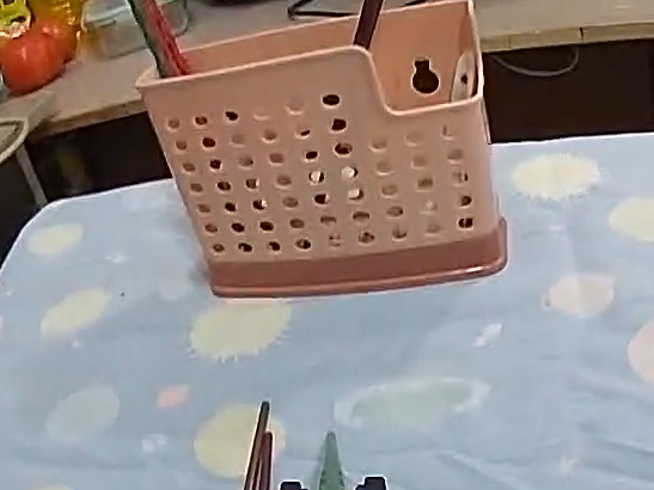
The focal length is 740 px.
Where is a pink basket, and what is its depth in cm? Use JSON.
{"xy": [327, 165], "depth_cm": 39.8}
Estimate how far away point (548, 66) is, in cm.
78.0
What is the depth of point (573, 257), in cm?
41.6
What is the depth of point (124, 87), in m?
0.799
